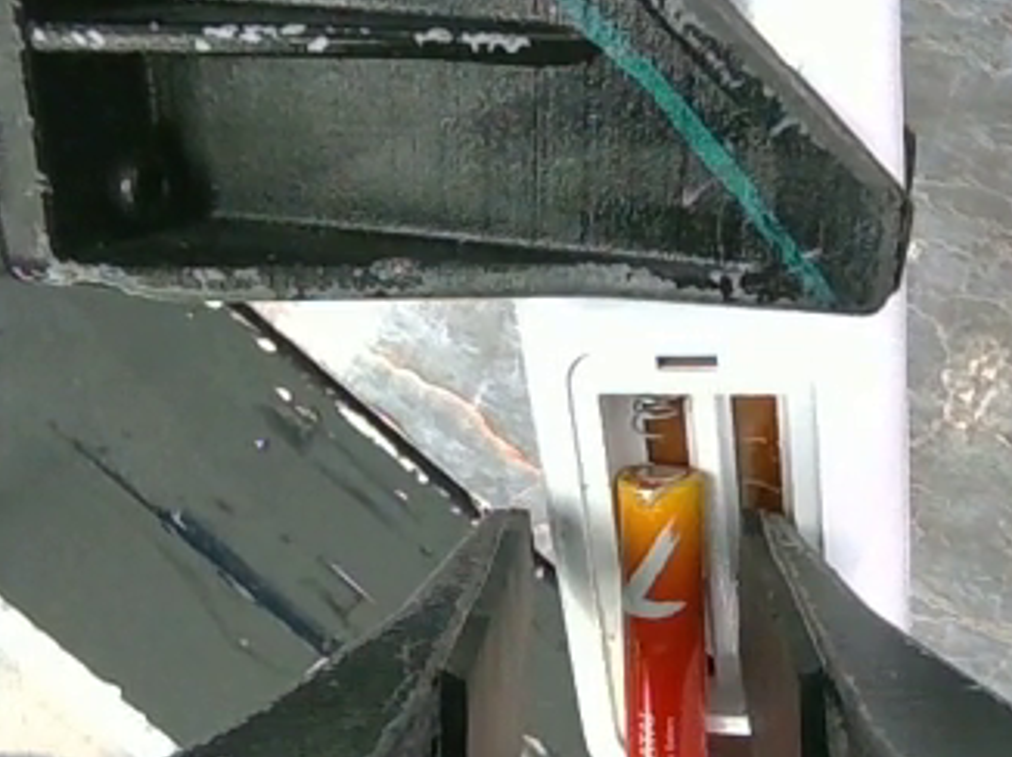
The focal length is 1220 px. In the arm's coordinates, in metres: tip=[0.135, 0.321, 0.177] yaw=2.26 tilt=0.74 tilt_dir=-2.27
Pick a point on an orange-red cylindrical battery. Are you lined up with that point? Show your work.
Orange-red cylindrical battery: pixel (659, 497)
Going straight down, the gripper lands at: (631, 538)
Error right in the image ≈ 0.005 m
Error up in the image ≈ 0.008 m
Image right, in the arm's axes = (cos(yaw), sin(yaw)) = (cos(2.26), sin(2.26)) = (-0.636, 0.772)
Image up, in the arm's axes = (-sin(yaw), cos(yaw)) = (-0.772, -0.636)
Move = error right × image right + error up × image up = 0.005 × (-0.636, 0.772) + 0.008 × (-0.772, -0.636) = (-0.009, -0.001) m
New position = tip + move = (0.135, 0.321) + (-0.009, -0.001) = (0.126, 0.320) m
Length of the move = √((-0.009)² + (-0.001)²) = 0.009 m
Lined up (within 0.02 m)? 0.009 < 0.02, so yes
